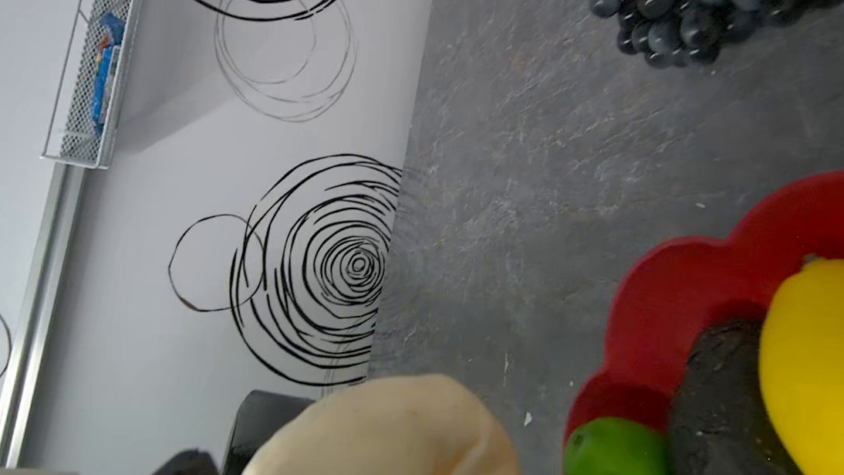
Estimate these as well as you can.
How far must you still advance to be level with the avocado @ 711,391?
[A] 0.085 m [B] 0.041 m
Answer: [A]
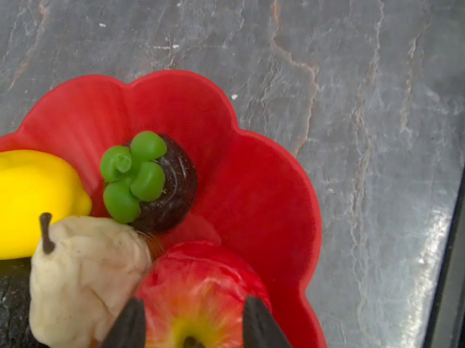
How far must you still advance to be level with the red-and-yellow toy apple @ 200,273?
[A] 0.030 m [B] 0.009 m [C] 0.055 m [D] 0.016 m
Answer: [A]
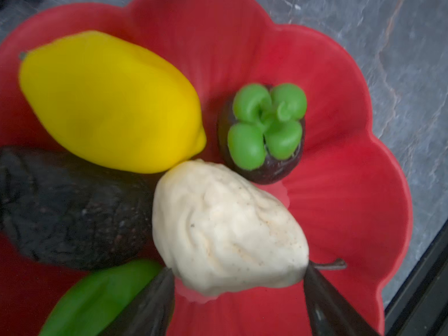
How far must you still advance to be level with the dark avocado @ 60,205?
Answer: 0.009 m
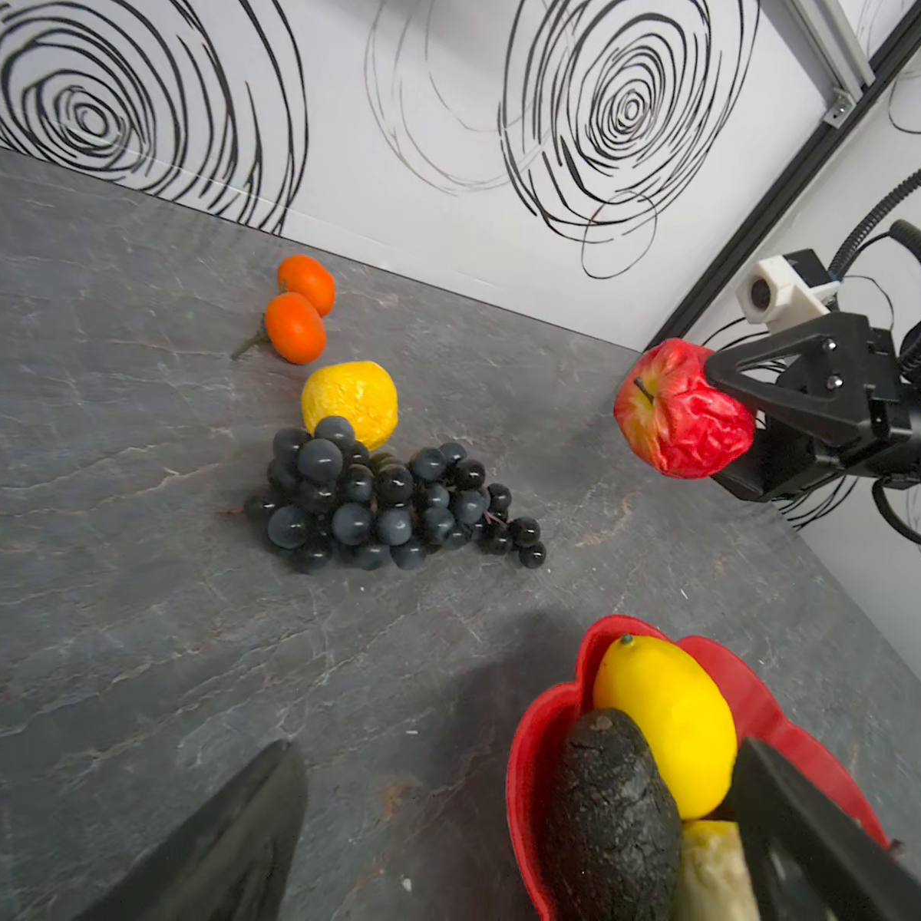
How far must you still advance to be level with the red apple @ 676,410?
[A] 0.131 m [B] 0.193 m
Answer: [B]
